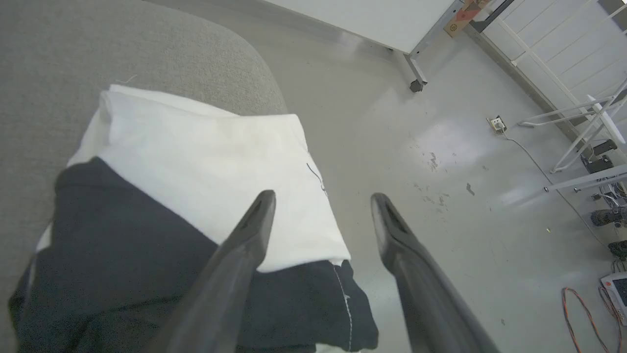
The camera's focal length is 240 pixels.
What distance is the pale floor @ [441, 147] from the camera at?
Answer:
Approx. 106.3 cm.
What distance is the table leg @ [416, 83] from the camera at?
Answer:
Approx. 113.8 cm.
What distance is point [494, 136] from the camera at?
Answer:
Approx. 140.6 cm.
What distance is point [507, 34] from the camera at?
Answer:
Approx. 234.1 cm.
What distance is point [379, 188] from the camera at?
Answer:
Approx. 77.2 cm.
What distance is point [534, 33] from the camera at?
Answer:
Approx. 221.7 cm.
